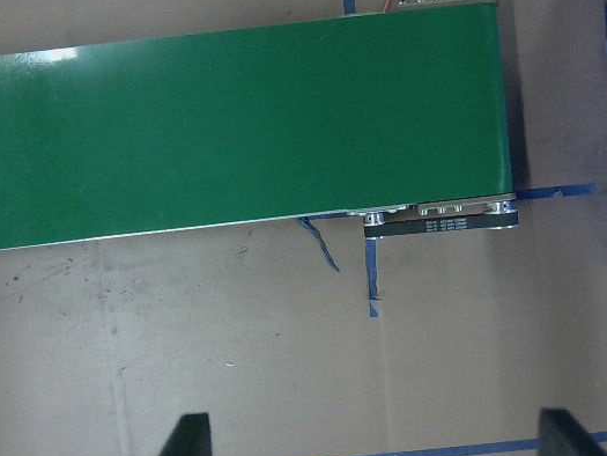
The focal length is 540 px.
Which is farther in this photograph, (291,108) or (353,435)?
(353,435)

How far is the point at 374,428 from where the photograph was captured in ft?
1.672

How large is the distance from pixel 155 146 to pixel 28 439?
0.316 metres

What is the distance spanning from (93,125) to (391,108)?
23.4cm

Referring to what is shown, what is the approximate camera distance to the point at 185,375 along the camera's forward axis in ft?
1.683

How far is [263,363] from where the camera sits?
51.0 centimetres

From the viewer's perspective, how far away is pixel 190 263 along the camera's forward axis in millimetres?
506

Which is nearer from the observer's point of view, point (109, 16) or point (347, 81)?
point (347, 81)

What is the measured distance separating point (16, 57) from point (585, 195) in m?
0.498

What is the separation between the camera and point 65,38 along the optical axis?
0.495 m

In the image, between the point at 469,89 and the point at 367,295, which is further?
the point at 367,295

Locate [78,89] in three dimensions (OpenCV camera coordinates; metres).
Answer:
(-0.175, -0.108, 0.428)

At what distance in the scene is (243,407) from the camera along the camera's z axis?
0.513 m

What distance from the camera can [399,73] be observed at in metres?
0.418

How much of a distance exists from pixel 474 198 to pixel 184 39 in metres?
0.258

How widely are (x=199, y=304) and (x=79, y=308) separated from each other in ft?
0.367

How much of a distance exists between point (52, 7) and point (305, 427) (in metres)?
0.450

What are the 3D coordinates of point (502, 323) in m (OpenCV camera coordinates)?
(0.188, 0.090, 0.498)

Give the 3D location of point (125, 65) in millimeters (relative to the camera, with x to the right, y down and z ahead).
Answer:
(-138, -126, 425)

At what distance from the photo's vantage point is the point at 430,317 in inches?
19.71

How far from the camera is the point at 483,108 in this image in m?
0.417
